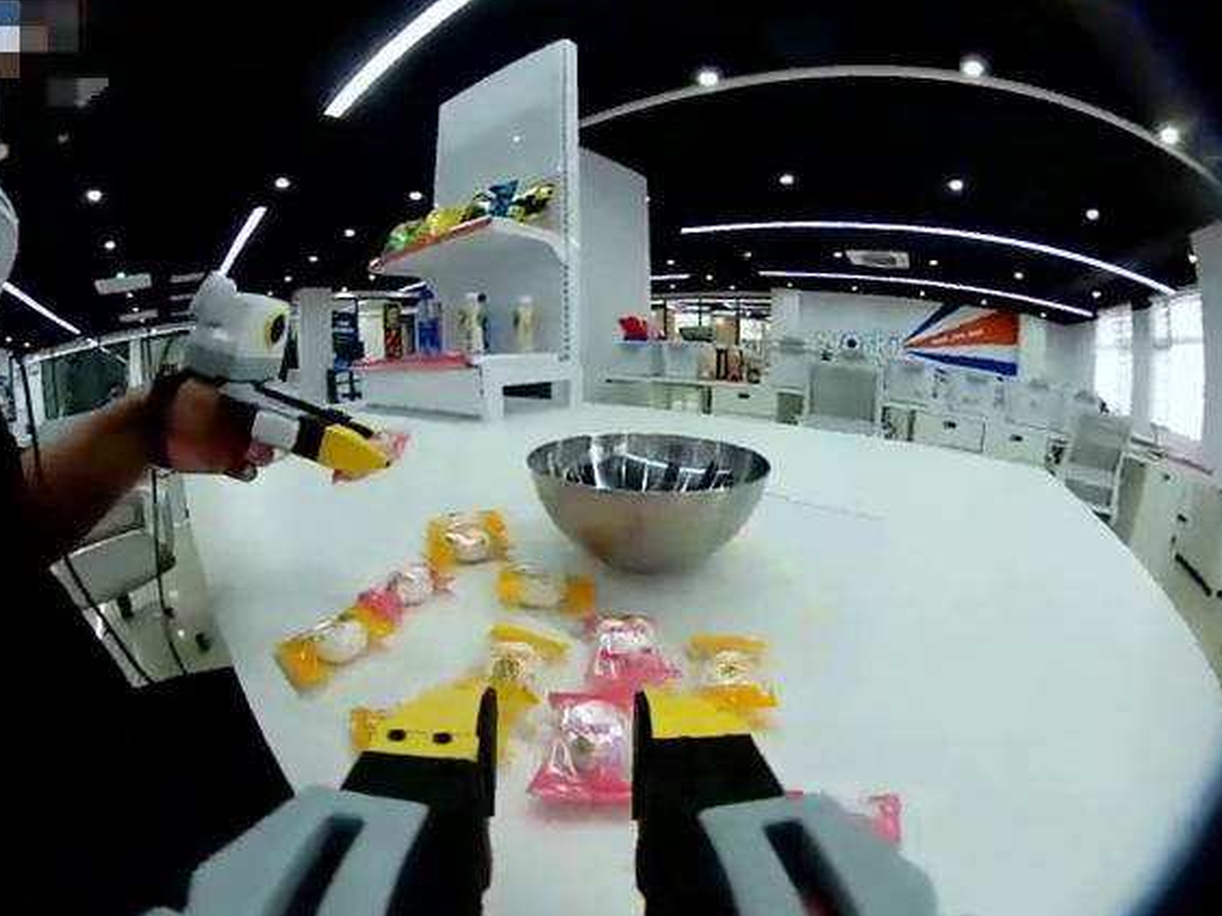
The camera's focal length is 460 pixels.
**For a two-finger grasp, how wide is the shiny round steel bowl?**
15.5 cm

